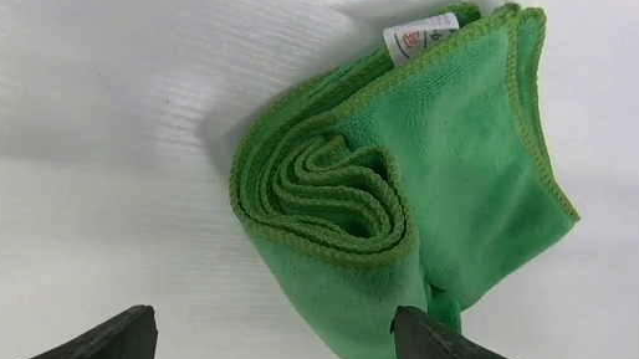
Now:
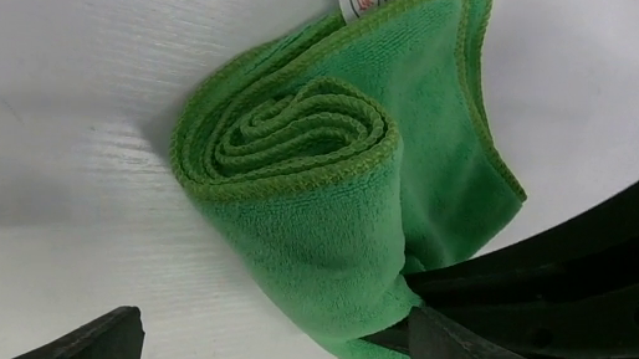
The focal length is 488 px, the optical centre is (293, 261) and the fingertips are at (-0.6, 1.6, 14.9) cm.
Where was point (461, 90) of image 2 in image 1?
[513, 113]
